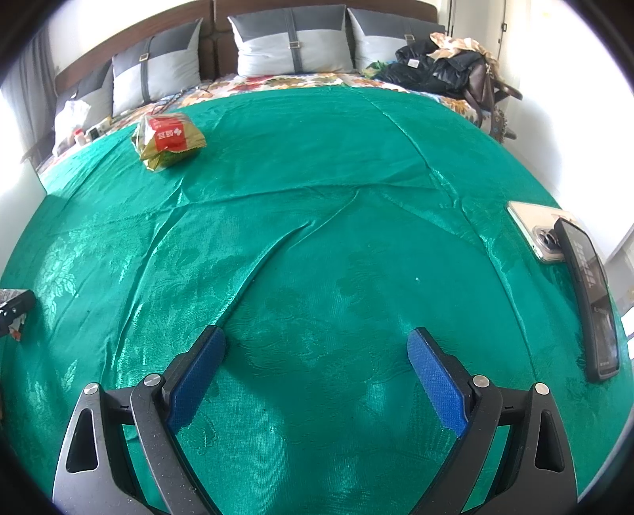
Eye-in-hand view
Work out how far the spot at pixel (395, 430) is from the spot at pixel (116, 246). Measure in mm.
230 mm
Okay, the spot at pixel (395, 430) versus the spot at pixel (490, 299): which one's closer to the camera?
The spot at pixel (395, 430)
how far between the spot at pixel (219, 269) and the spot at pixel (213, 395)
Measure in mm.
74 mm
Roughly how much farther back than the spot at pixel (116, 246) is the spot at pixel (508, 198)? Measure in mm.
37 mm
